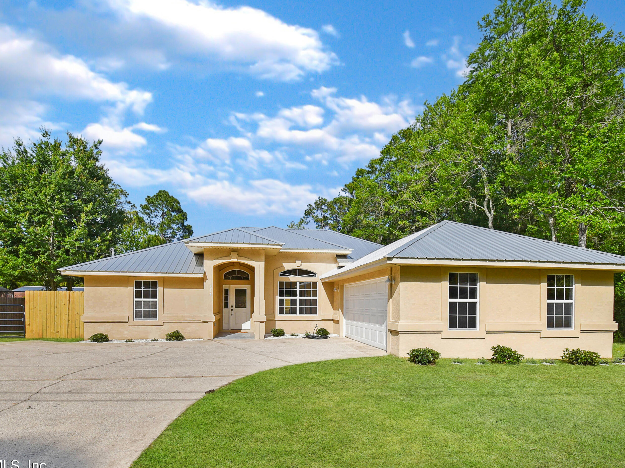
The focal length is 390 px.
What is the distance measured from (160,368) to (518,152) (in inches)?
922

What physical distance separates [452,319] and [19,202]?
26611 mm

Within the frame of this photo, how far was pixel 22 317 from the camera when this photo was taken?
58.3ft

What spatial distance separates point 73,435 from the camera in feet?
17.9

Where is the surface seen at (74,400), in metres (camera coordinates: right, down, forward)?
(-4.62, 3.23, 7.29)

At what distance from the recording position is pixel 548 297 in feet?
43.1

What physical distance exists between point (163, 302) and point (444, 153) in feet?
63.7

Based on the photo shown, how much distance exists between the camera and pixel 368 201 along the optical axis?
3282cm

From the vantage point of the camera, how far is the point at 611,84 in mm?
20447

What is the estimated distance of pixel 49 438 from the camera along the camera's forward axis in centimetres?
530

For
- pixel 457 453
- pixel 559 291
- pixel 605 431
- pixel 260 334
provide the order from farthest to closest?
pixel 260 334 → pixel 559 291 → pixel 605 431 → pixel 457 453

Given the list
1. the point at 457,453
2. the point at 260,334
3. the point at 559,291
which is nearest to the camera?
the point at 457,453

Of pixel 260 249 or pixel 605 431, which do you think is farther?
pixel 260 249

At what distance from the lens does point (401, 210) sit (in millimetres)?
29292

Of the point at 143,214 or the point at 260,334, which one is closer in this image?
the point at 260,334

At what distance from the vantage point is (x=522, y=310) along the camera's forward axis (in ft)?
41.8

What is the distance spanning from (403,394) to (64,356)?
10.9 metres

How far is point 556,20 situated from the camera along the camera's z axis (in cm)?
2254

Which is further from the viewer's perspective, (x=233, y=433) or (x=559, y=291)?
(x=559, y=291)

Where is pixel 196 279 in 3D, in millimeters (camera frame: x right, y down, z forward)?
(-5315, 2075, 17548)

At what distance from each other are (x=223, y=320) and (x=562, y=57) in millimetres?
23145

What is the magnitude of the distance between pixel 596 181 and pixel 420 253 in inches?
516

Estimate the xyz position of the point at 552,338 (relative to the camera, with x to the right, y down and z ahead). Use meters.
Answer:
(7.61, 3.33, 12.84)
